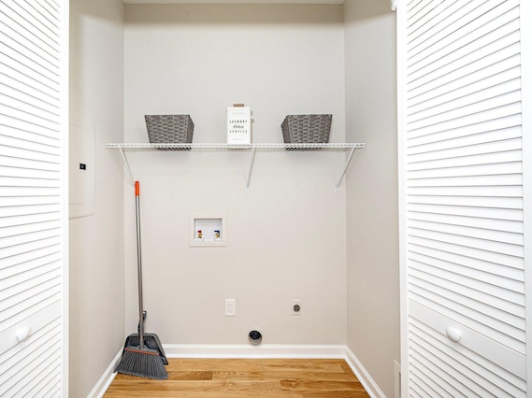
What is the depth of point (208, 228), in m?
1.987
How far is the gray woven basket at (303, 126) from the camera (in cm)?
177.1
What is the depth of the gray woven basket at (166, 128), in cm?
175.6
